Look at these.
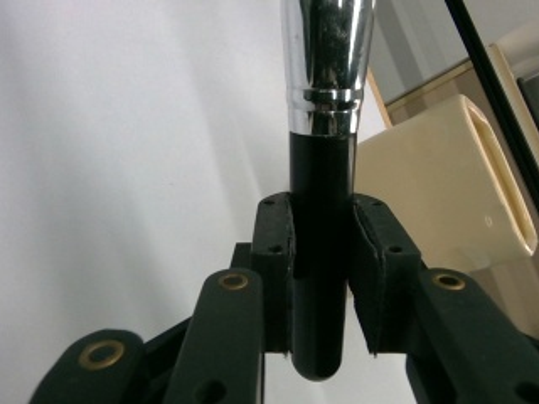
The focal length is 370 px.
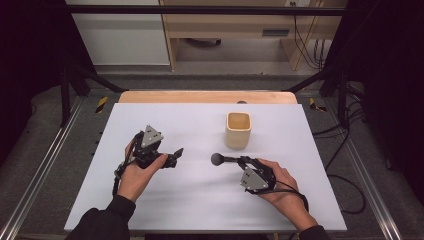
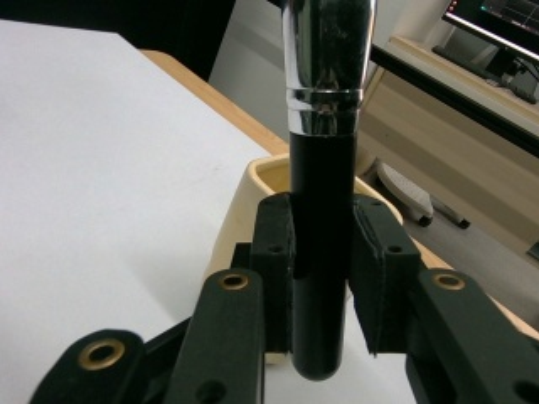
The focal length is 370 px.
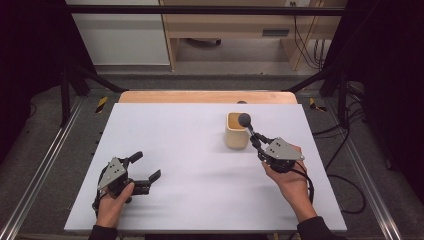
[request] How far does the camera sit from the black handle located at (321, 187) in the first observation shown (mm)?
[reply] 86
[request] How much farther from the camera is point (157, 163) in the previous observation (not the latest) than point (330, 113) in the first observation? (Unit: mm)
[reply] 284
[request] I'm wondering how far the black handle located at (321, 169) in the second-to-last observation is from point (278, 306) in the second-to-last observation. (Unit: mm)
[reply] 32
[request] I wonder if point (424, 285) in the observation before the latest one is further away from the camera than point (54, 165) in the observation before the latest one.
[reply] No.
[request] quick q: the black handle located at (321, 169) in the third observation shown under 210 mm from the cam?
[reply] Yes.
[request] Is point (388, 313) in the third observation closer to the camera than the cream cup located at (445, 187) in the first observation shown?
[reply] Yes.
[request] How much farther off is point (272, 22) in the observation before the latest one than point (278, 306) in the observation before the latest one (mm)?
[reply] 1479
